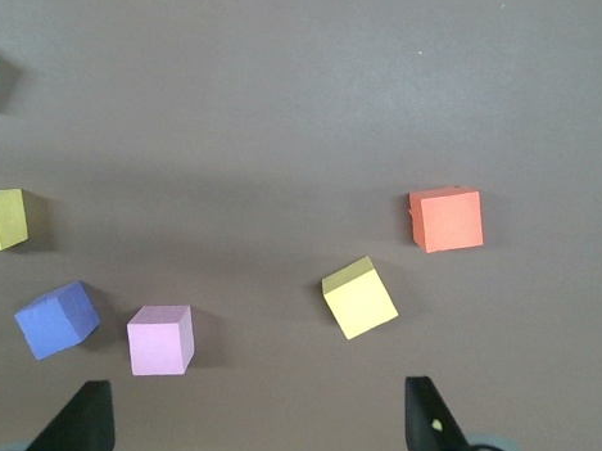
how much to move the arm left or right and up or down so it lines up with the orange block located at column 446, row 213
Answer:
17.5 cm right, 0.7 cm up
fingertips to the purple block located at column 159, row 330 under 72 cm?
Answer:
yes
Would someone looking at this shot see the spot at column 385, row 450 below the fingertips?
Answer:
yes
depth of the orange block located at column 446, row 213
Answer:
52.4 cm
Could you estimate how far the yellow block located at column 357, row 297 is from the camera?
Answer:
54.2 cm
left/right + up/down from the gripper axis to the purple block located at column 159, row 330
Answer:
13.4 cm left, 12.6 cm down
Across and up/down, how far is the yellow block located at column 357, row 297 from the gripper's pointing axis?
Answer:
8.4 cm right, 8.6 cm down
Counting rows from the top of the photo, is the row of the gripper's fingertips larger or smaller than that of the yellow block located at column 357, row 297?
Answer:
larger
